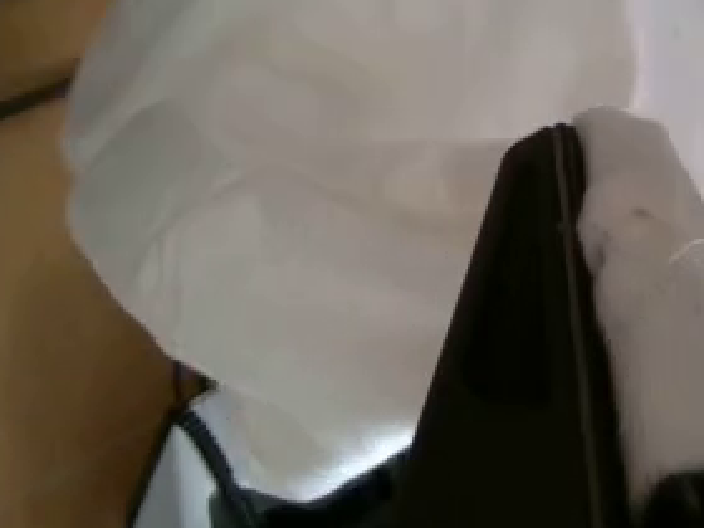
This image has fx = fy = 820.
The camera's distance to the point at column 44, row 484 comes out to 1.2m.
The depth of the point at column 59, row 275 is 1.2m.
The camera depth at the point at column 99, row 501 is 1.2m.
